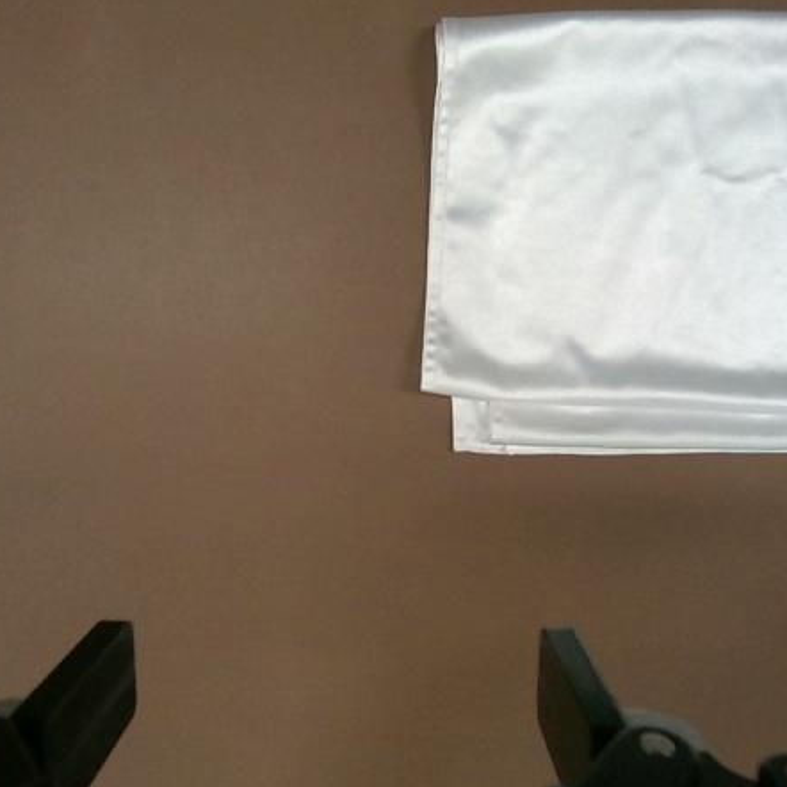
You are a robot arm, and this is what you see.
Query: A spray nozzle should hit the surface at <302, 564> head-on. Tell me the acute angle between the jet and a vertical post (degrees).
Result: 0°
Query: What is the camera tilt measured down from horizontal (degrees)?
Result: 85°
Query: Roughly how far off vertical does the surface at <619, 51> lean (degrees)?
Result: 81°
